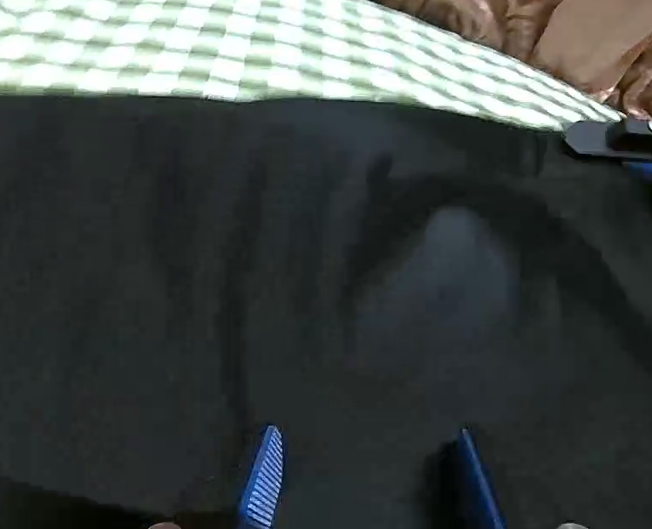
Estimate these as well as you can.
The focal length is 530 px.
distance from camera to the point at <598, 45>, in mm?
413 mm.

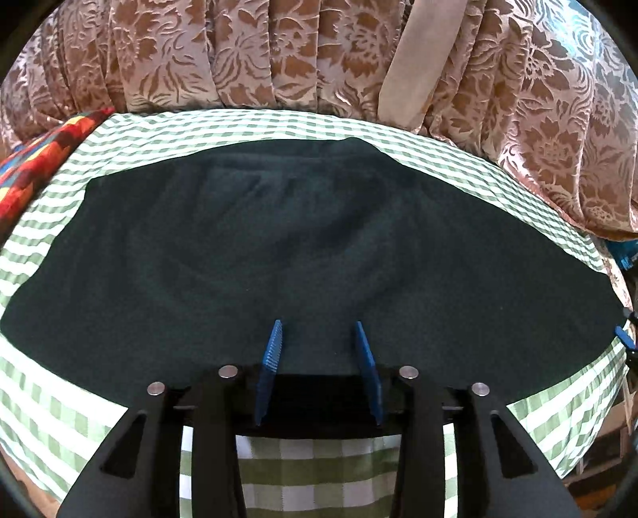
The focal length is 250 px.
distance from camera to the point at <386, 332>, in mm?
126 mm.

